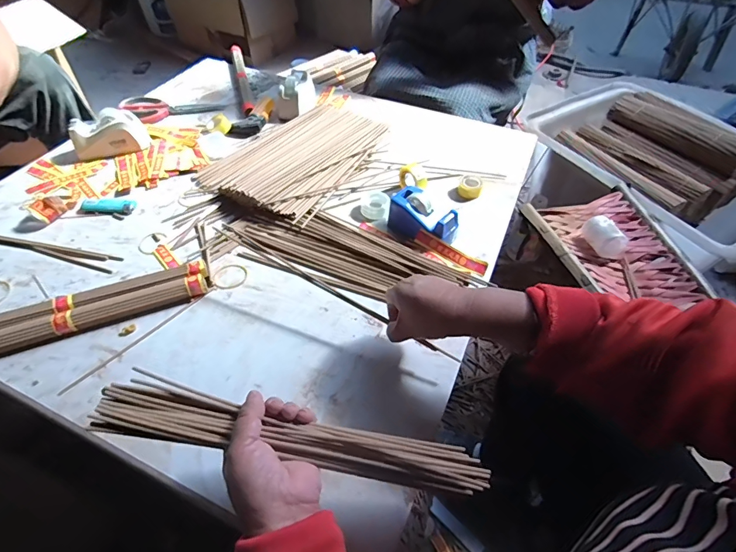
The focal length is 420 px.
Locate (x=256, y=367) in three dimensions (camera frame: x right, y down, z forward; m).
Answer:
(-0.130, 0.106, 0.480)

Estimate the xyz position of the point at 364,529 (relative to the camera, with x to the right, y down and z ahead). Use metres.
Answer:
(-0.004, 0.231, 0.379)

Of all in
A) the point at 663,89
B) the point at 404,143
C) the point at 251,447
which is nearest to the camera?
the point at 251,447

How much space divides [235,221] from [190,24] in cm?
170.6

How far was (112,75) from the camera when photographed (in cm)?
180.2

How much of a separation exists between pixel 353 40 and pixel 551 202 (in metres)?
1.33

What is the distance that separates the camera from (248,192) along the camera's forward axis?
62.3 centimetres

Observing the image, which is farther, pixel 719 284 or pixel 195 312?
pixel 719 284

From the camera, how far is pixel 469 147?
768mm

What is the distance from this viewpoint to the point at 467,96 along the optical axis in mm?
884

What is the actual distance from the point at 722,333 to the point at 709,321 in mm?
14

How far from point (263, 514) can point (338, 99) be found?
78.5 centimetres

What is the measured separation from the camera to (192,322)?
1.694 ft

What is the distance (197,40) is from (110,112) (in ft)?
4.87

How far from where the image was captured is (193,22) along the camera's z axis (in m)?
1.82

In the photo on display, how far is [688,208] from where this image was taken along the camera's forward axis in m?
0.92

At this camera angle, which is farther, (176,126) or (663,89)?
(663,89)

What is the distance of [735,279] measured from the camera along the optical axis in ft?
3.70

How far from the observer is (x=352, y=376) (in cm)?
47.6

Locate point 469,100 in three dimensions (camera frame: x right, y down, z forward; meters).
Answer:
(0.212, -0.370, 0.882)

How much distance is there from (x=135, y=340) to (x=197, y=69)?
0.73m

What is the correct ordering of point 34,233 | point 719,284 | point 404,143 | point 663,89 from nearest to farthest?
point 34,233 → point 404,143 → point 719,284 → point 663,89

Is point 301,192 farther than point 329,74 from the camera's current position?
No
